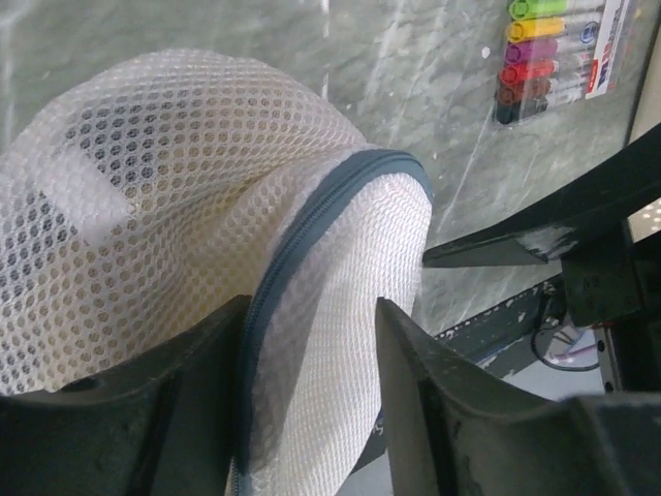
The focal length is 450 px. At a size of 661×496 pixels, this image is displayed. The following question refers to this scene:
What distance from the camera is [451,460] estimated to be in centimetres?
5.8

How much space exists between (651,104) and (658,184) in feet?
0.97

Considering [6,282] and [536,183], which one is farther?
[536,183]

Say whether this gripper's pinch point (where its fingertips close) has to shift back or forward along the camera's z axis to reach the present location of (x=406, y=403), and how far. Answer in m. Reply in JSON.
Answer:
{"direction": "back", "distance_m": 0.064}

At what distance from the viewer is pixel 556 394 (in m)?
0.63

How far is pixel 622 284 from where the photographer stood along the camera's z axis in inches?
7.74

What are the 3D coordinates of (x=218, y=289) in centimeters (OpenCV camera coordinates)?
(-3.9, 1.4, 15.4)

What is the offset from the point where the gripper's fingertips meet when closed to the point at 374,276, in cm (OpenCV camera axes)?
(2.2, -0.8, 1.7)

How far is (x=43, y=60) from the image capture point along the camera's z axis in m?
0.15

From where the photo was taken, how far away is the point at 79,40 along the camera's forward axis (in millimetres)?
158

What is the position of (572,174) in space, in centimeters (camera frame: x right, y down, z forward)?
(21.7, -6.6, 39.6)

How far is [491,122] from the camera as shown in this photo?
30.2cm

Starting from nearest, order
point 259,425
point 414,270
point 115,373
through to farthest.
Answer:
1. point 115,373
2. point 259,425
3. point 414,270

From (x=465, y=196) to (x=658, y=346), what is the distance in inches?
6.60

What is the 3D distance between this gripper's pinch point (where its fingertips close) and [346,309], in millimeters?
12

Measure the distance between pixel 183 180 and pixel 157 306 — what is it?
44mm

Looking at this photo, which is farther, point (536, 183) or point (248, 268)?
point (536, 183)

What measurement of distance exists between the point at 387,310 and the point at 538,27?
0.24m

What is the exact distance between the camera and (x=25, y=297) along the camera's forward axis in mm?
138

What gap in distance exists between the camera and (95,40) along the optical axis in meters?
0.16

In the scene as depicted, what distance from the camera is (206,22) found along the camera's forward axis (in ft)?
0.59

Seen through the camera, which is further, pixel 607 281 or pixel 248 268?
pixel 607 281

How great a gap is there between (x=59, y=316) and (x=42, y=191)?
3.9cm

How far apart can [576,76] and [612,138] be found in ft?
0.43

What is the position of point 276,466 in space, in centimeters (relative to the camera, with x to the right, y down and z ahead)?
(-1.6, 6.5, 13.2)

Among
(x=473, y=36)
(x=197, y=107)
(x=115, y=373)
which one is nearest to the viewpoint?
(x=115, y=373)

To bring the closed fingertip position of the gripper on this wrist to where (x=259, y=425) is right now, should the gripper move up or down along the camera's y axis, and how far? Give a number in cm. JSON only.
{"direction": "down", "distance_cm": 3.1}
